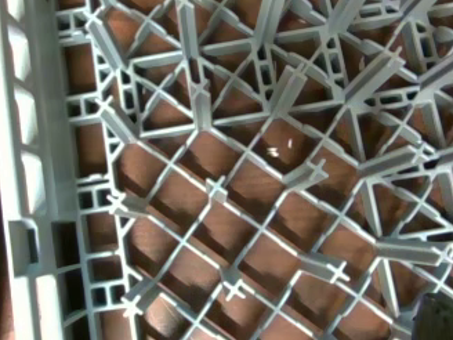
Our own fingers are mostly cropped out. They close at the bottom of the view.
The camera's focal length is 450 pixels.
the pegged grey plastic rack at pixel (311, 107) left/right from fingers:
Right by 3 in.
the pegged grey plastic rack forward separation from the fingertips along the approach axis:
9 in.
